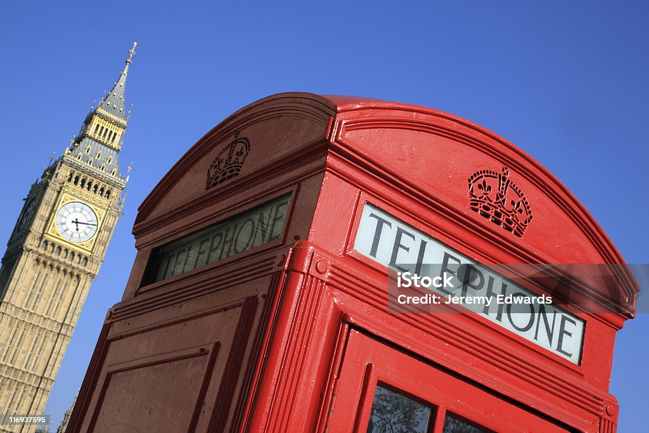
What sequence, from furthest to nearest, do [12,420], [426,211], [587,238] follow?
[12,420], [587,238], [426,211]

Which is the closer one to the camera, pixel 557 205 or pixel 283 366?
pixel 283 366

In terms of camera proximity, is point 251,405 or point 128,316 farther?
point 128,316

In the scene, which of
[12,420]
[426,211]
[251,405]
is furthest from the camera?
[12,420]

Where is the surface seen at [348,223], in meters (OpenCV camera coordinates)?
(0.07, 0.02, 2.16)

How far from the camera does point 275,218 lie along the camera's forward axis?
2307mm

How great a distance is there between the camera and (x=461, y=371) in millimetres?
2180

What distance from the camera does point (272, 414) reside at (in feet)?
6.23

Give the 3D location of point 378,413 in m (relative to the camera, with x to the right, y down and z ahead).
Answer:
(0.14, 0.53, 2.04)

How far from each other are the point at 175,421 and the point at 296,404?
1.51 feet

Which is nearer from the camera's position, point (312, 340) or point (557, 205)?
point (312, 340)

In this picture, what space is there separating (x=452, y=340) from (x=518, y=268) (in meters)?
0.40

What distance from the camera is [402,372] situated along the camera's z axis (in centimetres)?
209

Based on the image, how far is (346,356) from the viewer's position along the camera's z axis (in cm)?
201

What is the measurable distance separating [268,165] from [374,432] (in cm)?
89

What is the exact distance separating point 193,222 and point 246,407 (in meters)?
1.00

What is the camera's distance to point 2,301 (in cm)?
4100

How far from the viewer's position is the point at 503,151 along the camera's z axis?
2.57 m

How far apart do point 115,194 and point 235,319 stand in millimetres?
43860

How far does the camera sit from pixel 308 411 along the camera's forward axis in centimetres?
195

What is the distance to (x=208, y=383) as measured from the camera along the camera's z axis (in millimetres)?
2121

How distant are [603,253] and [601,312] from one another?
23 centimetres

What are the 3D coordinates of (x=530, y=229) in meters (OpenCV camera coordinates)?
(0.69, 0.04, 2.57)
